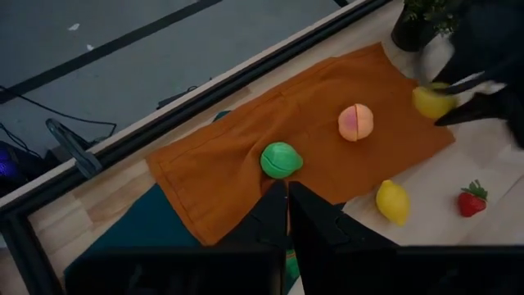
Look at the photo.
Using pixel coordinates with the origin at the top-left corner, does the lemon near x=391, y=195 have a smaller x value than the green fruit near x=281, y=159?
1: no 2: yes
1

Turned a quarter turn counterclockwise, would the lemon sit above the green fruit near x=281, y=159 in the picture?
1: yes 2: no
1

